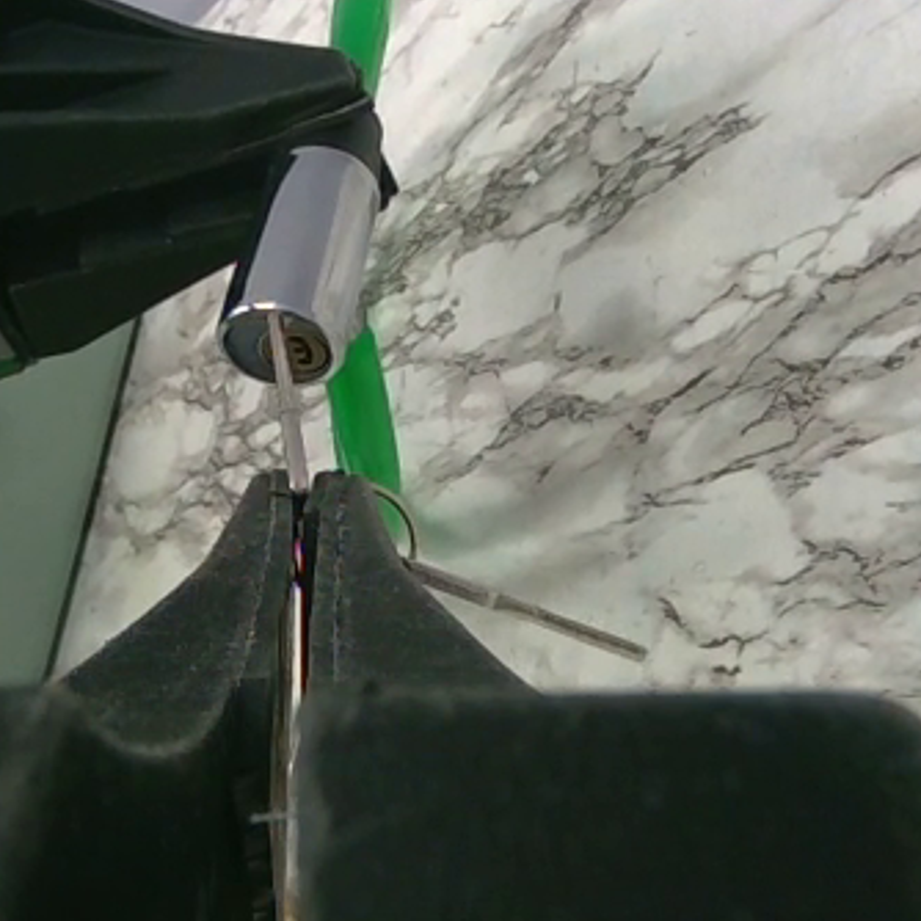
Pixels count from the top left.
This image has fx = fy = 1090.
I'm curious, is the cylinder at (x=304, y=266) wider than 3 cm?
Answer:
No.
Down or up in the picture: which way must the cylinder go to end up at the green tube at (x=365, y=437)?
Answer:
Down.
